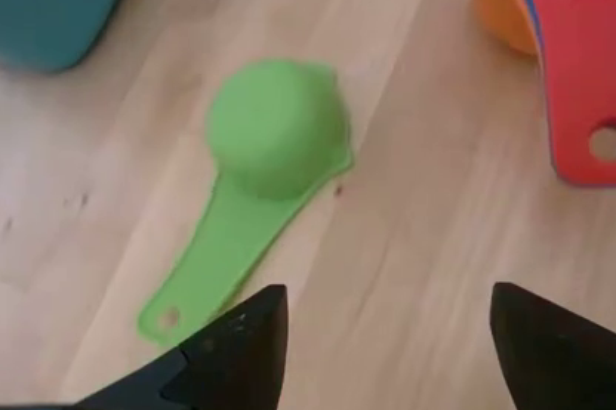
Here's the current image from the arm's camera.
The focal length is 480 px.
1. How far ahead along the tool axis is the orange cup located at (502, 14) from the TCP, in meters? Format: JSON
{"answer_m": 0.094}
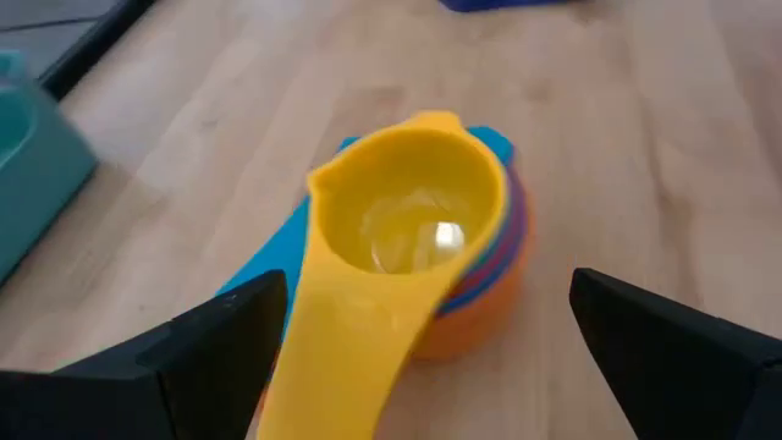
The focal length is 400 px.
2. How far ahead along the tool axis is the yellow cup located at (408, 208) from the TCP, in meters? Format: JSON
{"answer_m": 0.048}
